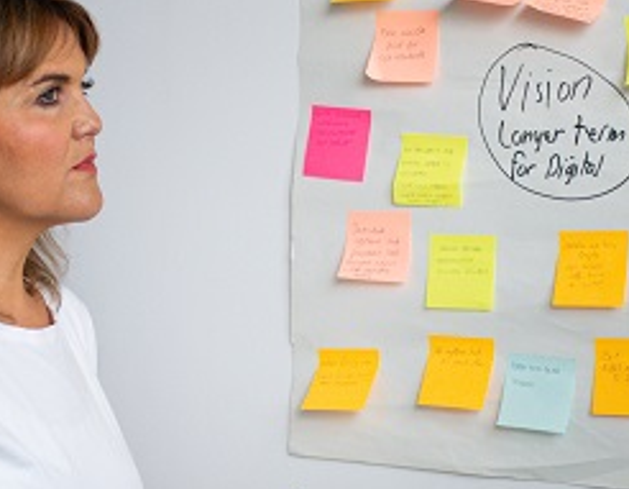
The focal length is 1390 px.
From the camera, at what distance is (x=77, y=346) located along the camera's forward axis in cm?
165

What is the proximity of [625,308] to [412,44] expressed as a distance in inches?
17.8

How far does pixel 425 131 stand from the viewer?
1833 mm

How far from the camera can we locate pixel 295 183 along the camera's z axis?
1947 millimetres

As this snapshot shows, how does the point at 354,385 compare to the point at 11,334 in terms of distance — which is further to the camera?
the point at 354,385

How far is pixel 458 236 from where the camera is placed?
180 centimetres

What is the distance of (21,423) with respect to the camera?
4.78ft

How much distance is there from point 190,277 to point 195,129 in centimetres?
21

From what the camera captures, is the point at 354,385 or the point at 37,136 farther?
the point at 354,385

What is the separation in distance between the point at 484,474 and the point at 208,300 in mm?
494

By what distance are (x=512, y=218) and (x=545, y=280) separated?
0.09 m

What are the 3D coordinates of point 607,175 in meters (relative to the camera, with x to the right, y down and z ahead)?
(0.36, -0.09, 1.69)

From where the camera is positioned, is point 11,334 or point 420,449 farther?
point 420,449

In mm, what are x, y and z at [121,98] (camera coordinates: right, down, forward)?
(-281, -214, 2088)

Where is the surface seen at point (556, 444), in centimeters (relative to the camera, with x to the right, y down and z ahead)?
(30, 25, 173)

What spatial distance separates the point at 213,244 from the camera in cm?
203

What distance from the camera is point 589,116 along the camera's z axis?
5.60ft

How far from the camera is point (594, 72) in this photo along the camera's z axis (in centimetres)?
170

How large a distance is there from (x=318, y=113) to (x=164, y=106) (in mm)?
256

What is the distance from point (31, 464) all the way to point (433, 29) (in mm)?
770

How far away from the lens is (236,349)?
6.59ft
